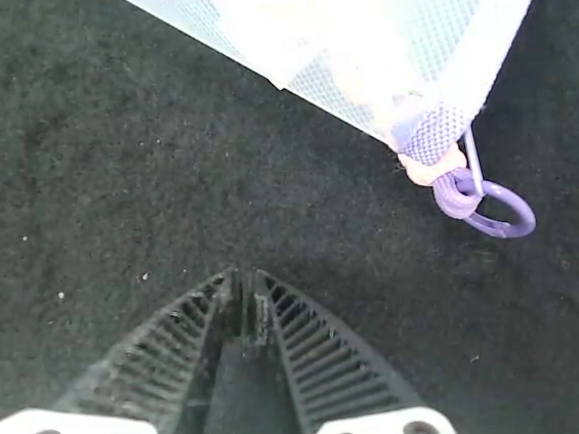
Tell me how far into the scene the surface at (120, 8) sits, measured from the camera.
14.2 centimeters

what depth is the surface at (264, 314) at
11.5 centimeters

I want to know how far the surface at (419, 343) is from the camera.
14.1 centimeters

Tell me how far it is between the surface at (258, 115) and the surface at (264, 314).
6.2 centimeters

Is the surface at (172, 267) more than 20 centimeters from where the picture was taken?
no

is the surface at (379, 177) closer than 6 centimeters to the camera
no

